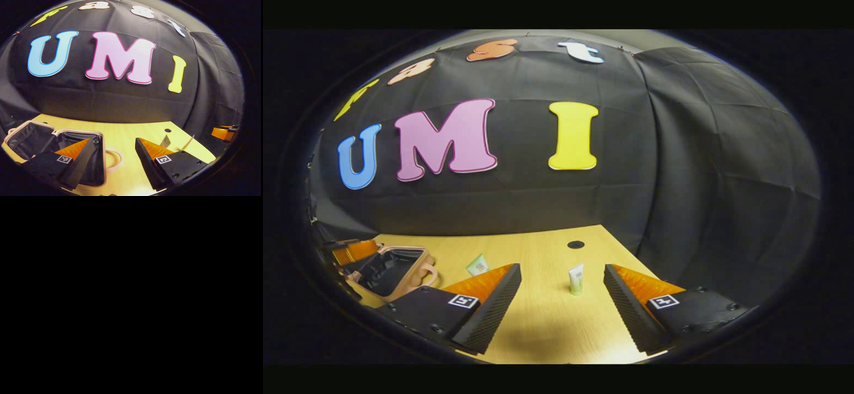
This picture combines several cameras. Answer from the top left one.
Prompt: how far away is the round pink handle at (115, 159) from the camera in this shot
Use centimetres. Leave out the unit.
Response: 28.1

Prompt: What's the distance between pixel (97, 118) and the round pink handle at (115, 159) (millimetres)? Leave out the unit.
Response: 296

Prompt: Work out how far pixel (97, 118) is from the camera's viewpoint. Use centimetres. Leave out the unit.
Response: 48.6

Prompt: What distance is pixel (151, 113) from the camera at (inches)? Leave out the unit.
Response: 22.7

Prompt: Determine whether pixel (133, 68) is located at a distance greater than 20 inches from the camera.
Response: no

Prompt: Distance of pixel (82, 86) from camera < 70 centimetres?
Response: yes

